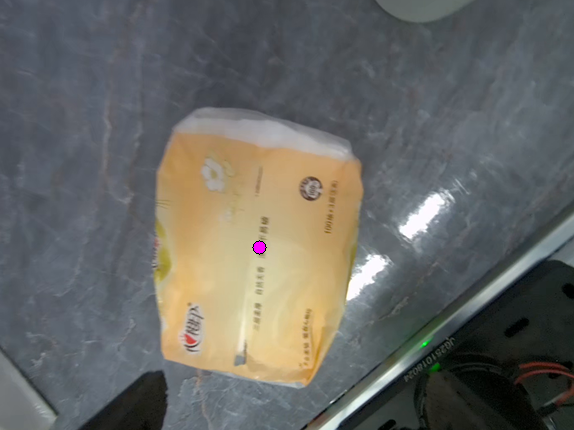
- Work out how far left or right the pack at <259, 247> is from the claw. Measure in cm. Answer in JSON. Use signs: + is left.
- {"left_cm": 2.2}
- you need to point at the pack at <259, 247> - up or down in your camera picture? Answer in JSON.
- {"answer": "up"}
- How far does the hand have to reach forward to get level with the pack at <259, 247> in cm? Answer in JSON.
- {"answer_cm": 6.5}
